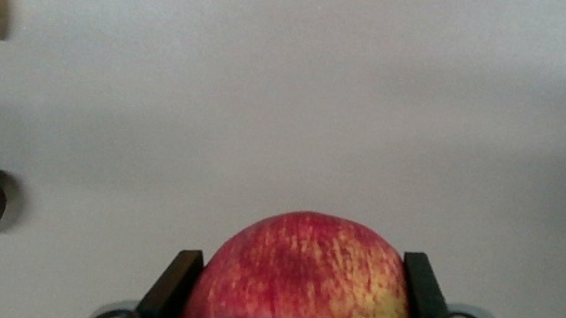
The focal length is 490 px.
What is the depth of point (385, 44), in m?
0.421
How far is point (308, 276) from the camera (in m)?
0.119
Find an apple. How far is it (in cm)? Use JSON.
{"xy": [296, 313], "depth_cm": 11.2}
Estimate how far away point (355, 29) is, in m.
0.419
